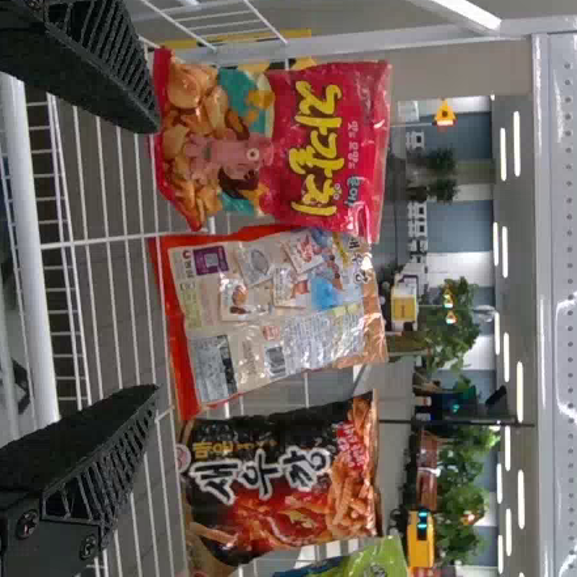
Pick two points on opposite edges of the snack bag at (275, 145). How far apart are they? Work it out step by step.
True size ≈ 21.2 cm
Opposite edges: (156, 139), (386, 152)
Apparent size = √((386 - 156)² + (152 - 139)²) = 230 px
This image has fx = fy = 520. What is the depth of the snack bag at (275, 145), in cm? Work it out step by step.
Distance from the camera = focal length × true size / apparent size = 520 × 21.2 / 230 = 47.9 cm
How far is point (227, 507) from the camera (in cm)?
48.3
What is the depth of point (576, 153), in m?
0.496
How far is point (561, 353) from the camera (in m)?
0.518
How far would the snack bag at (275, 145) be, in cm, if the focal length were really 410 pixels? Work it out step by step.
Distance from the camera = focal length × true size / apparent size = 410 × 21.2 / 230 = 37.8 cm
